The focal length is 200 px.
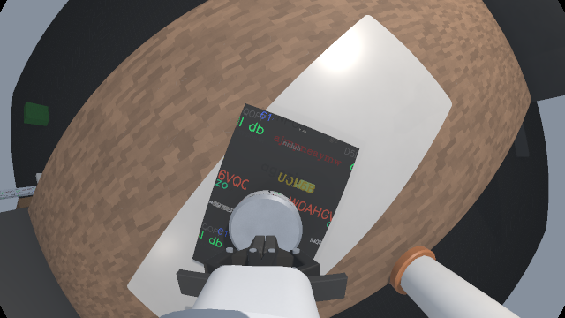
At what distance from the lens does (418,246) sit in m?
0.257

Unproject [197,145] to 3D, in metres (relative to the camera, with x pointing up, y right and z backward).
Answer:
(0.019, -0.116, -0.253)

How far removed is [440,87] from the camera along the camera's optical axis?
0.843 ft

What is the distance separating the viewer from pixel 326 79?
0.835 feet

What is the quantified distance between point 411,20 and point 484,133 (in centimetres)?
27.6

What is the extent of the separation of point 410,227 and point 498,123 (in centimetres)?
36.3

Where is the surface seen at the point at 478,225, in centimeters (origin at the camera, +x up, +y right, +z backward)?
(-65.8, 193.1, -118.8)

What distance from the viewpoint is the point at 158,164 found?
252 mm

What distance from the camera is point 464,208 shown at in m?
0.259

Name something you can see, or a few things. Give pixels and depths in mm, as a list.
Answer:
- can [266, 220]: 209 mm
- book [282, 170]: 245 mm

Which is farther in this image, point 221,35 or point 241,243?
point 221,35

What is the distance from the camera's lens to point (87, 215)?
0.250 metres

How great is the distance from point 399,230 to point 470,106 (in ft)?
0.960

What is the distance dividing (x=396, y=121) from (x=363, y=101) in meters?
0.061

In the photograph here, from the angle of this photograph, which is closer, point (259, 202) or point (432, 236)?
point (259, 202)

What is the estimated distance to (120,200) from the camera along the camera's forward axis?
0.825ft

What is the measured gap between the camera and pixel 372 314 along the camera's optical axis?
1177mm
